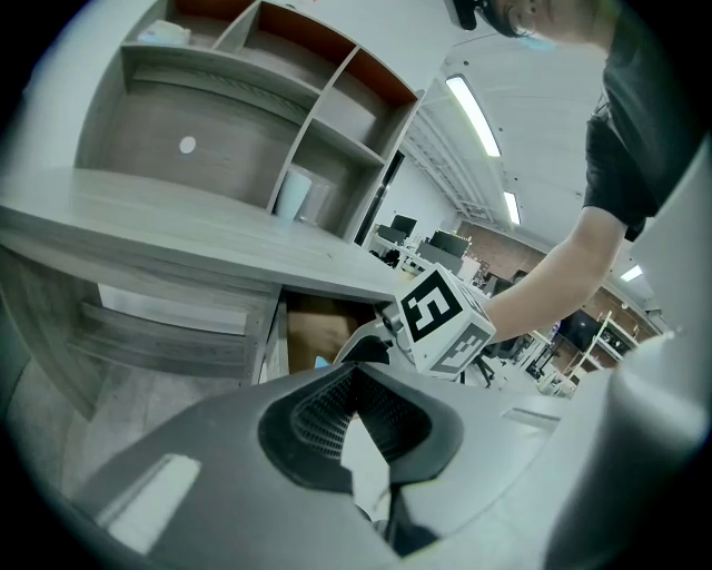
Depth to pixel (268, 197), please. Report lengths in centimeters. It's roughly 45.5 cm from the lens.
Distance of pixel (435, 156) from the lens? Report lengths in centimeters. Depth: 286.4 cm.
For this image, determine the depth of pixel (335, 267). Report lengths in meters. About 0.230 m.
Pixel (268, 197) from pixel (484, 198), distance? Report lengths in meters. Roughly 4.658 m in a straight line.
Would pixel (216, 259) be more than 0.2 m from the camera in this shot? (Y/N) N.
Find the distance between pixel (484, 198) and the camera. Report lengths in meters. Maybe 3.200 m.
